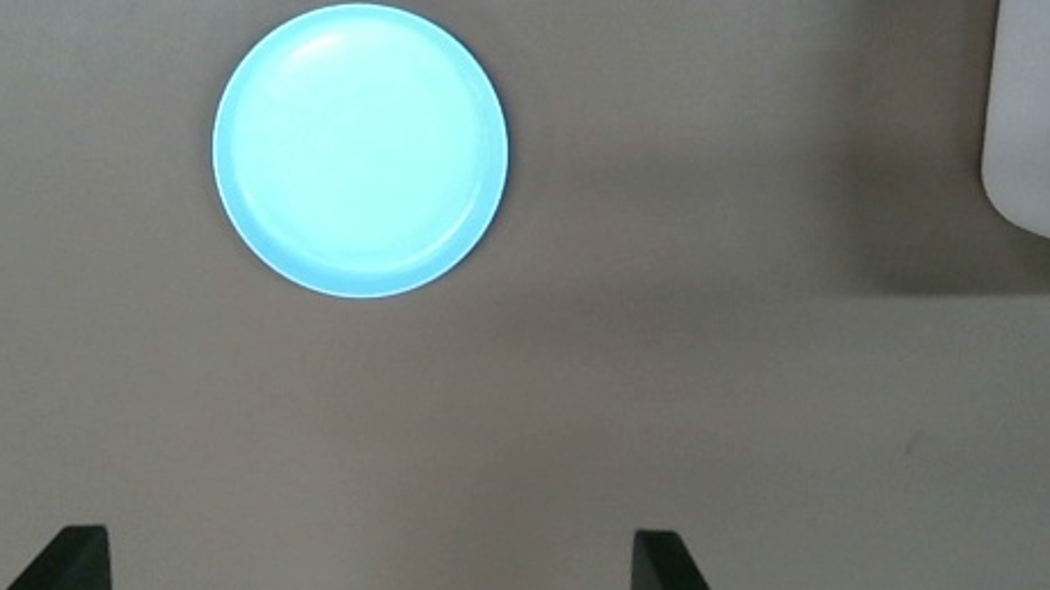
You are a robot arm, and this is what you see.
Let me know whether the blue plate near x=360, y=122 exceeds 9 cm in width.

yep

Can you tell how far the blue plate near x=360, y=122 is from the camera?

569 mm

